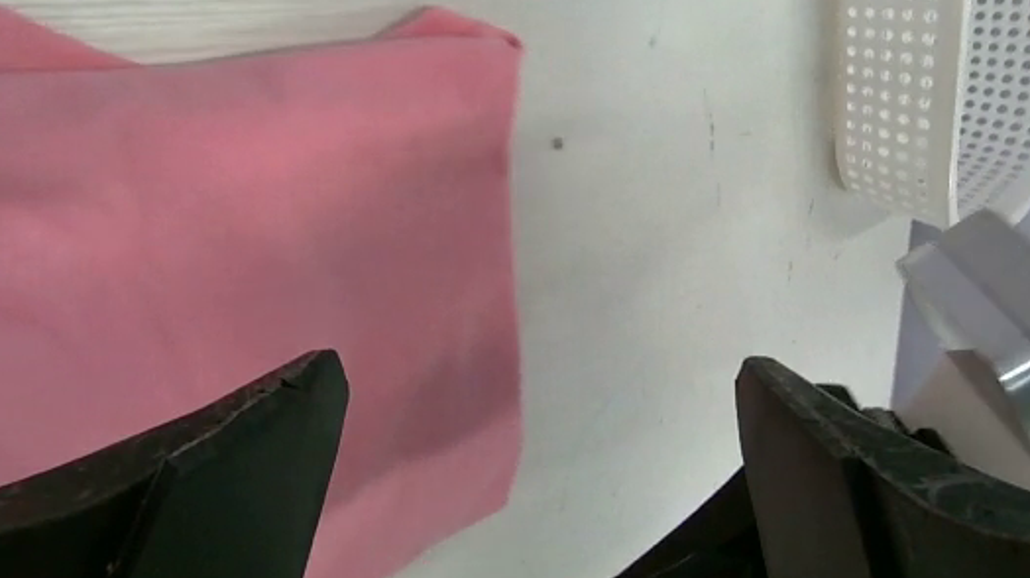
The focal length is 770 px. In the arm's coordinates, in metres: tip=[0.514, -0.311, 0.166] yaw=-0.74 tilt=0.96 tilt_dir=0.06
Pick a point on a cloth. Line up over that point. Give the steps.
Cloth: pixel (175, 229)
Where the gripper would land: (243, 258)
Offset right in the image ≈ -0.019 m
Offset up in the image ≈ 0.012 m
Image right, in the arm's axes = (cos(yaw), sin(yaw)) = (cos(-0.74), sin(-0.74)) = (0.738, -0.674)
Image up, in the arm's axes = (-sin(yaw), cos(yaw)) = (0.674, 0.738)
Move = offset right × image right + offset up × image up = -0.019 × (0.738, -0.674) + 0.012 × (0.674, 0.738) = (-0.006, 0.022) m
New position = tip + move = (0.514, -0.311) + (-0.006, 0.022) = (0.508, -0.289) m
Length of the move = √((-0.006)² + 0.022²) = 0.023 m
Lined up already (within 0.02 m)? 0.023 ≥ 0.02, so no
